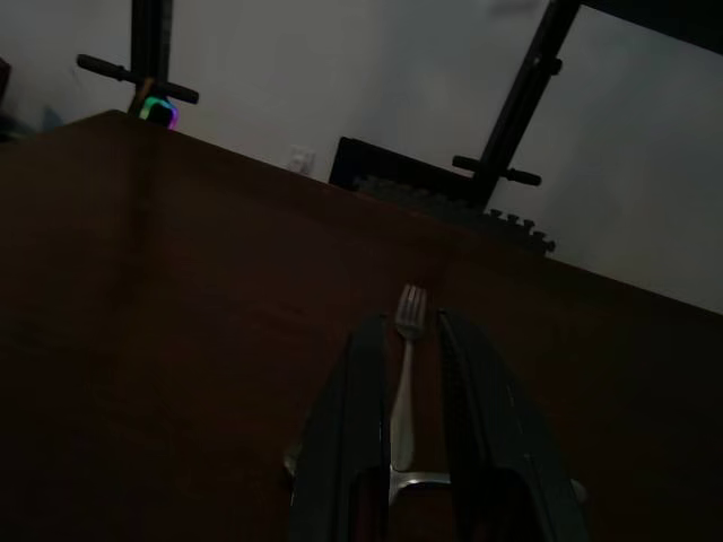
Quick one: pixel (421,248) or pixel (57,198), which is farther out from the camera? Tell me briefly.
Looks like pixel (421,248).
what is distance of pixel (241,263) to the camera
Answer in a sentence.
It's 35.7 cm away.
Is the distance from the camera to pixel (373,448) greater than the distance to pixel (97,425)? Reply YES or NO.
NO.
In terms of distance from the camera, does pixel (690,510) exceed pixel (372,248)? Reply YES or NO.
NO.
